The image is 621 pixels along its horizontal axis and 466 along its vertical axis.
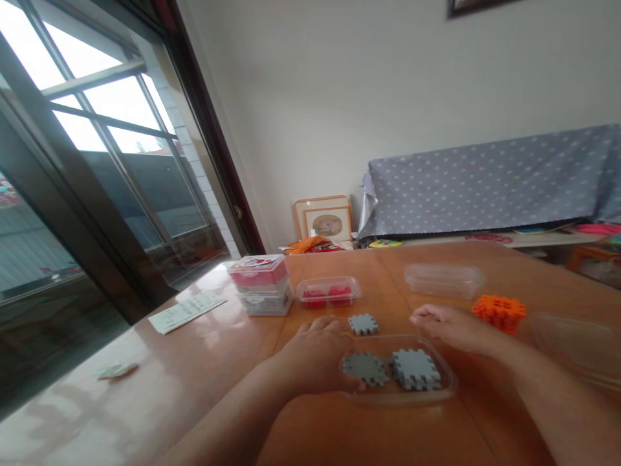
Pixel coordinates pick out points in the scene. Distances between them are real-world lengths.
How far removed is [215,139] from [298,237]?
1111 millimetres

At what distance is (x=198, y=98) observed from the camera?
125.6 cm

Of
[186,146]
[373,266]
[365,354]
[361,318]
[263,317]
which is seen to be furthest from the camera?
[186,146]

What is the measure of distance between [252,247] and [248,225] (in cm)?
24.1

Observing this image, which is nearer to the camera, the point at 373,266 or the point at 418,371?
the point at 418,371

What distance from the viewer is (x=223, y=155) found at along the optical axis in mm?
1414

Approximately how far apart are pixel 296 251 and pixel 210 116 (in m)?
1.26

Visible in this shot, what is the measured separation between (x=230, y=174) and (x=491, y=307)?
5.210ft

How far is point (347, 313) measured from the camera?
0.51 m

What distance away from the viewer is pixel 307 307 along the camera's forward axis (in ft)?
1.72

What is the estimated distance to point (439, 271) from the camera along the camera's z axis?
0.54 metres

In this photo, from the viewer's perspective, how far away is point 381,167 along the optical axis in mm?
1306

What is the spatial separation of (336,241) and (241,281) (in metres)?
1.19

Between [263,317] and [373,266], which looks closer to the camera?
[263,317]

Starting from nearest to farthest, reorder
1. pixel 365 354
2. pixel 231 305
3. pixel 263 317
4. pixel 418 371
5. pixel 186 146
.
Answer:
pixel 418 371 → pixel 365 354 → pixel 263 317 → pixel 231 305 → pixel 186 146

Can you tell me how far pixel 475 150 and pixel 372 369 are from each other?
1521 mm

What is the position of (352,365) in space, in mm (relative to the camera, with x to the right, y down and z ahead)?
(66, 282, 318)

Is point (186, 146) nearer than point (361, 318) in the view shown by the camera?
No

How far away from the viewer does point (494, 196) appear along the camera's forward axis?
52.27 inches

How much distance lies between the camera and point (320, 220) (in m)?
1.71

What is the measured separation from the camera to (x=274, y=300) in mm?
508

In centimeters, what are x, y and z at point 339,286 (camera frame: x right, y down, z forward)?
(7.9, 19.4, 55.2)

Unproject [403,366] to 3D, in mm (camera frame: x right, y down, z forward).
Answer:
(139, 267, 300)
